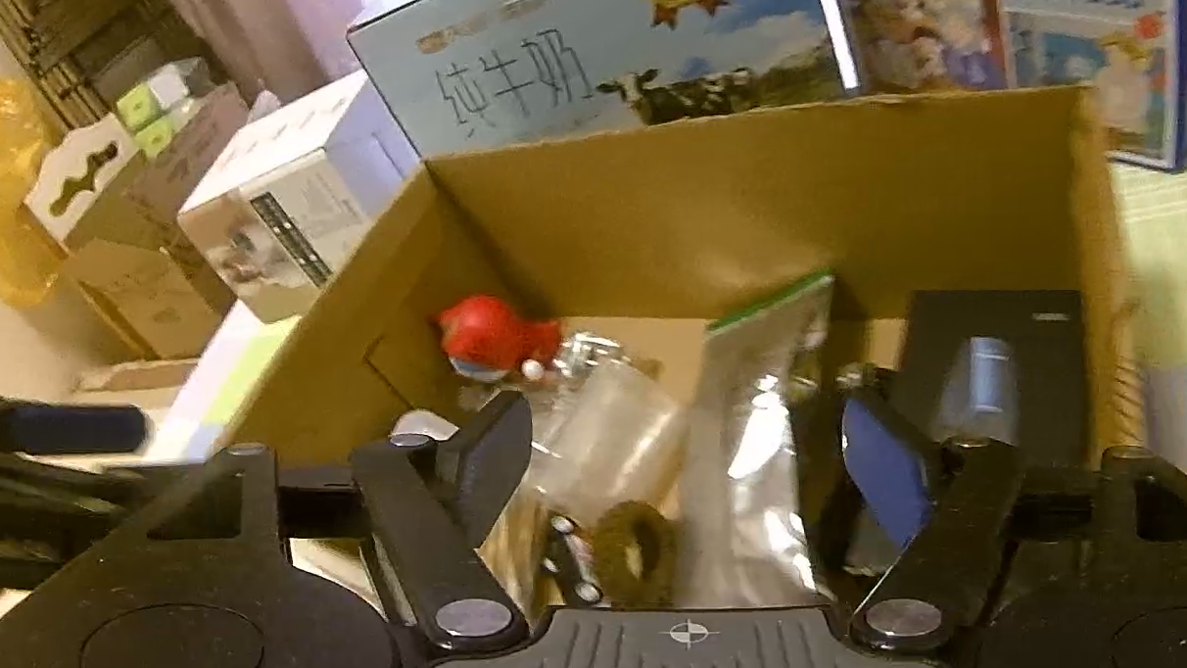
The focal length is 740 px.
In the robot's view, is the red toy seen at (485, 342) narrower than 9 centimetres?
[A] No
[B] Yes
B
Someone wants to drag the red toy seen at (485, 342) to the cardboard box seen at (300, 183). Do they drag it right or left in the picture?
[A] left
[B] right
A
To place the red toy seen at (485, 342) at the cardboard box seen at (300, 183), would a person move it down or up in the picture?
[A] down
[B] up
B
